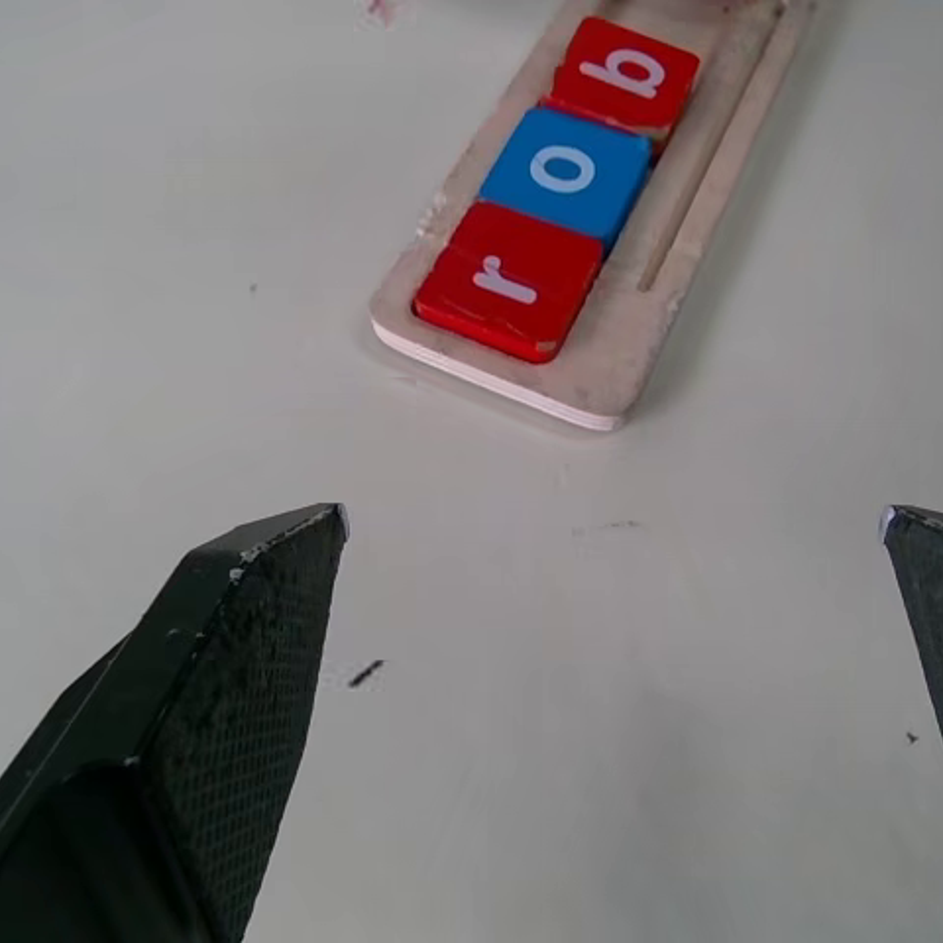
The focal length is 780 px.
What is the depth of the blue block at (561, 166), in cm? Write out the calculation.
Physical size ≈ 3.2 cm
Edges: (508, 143), (635, 200)
Size in pixels = √((635 − 508)² + (200 − 143)²) = 139 px
Depth = focal length × physical size / size in pixels = 780 × 3.2 / 139 = 18.0 cm
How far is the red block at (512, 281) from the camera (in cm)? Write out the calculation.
Physical size ≈ 3.1 cm
Edges: (443, 253), (580, 308)
Size in pixels = √((580 − 443)² + (308 − 253)²) = 148 px
Depth = focal length × physical size / size in pixels = 780 × 3.1 / 148 = 16.3 cm
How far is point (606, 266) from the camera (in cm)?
16.9
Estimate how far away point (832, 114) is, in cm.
19.9
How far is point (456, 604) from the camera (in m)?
0.151
